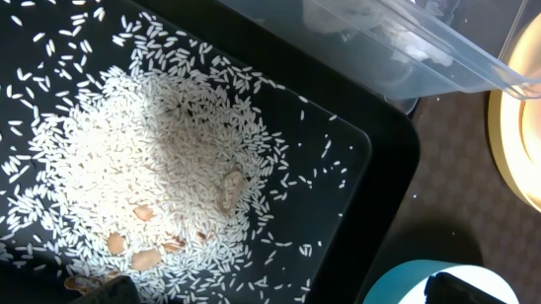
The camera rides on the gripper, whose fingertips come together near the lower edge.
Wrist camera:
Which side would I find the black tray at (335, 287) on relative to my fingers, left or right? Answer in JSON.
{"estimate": "right"}
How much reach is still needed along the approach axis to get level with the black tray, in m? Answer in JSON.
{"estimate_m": 0.092}
